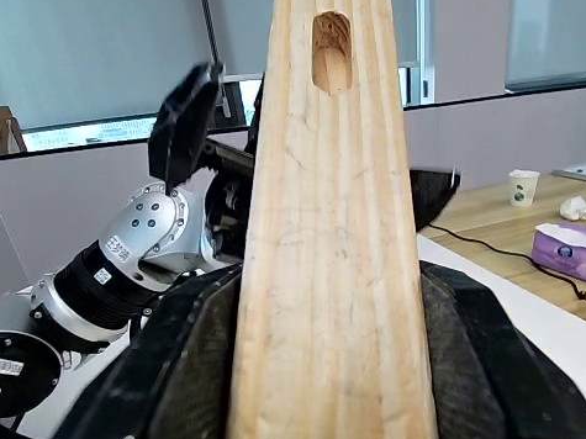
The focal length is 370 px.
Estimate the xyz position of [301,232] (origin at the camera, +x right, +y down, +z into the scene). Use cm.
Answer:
(0.2, 0.3, 8.6)

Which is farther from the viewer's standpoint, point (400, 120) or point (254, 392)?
point (400, 120)

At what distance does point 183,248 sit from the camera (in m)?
0.26

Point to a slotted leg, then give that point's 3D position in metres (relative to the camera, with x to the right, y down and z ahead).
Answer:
(333, 200), at (0.010, -0.005, 0.090)

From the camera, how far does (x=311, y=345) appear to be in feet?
0.23

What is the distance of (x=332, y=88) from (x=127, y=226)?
21.2 cm

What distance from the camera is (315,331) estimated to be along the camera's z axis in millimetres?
73

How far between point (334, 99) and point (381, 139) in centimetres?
1.8

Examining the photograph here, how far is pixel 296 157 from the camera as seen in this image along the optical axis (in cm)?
9.8

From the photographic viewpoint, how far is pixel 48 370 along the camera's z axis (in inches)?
10.94

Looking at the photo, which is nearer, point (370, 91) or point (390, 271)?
point (390, 271)

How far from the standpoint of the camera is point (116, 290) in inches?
10.92

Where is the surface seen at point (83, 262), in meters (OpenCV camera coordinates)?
(-0.153, 0.032, 0.285)

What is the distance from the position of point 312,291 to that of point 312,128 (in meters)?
0.04

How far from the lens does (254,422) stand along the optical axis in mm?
65

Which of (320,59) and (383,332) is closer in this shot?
(383,332)

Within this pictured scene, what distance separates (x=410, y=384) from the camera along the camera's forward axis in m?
0.07

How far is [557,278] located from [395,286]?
703mm
